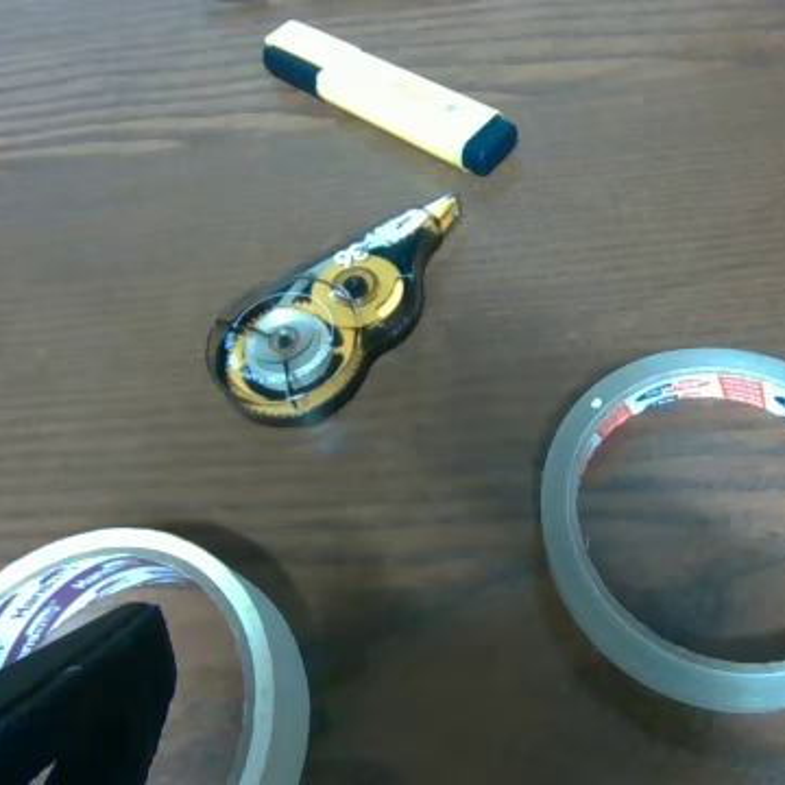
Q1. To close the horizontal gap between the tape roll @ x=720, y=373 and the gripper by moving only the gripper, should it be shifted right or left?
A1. Right

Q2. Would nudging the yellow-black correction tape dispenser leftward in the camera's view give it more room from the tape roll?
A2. Yes

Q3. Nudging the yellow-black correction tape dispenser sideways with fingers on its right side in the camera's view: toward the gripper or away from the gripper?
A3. Away from the gripper

